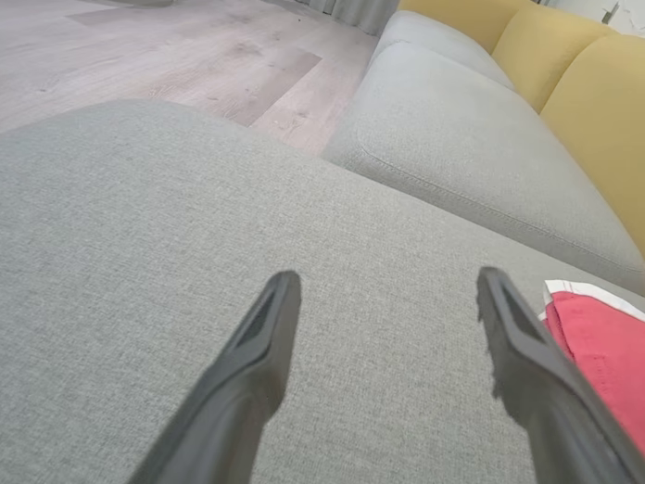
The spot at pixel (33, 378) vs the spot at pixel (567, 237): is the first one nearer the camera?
yes

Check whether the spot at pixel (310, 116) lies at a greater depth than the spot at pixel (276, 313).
yes

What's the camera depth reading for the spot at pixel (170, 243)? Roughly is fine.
30 centimeters

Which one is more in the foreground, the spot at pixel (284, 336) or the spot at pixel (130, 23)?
the spot at pixel (284, 336)

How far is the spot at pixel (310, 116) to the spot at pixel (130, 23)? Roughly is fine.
75 centimeters

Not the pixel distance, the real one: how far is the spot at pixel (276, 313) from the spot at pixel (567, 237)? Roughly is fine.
67 centimeters

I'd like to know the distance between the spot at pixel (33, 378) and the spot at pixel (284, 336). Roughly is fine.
17 centimeters

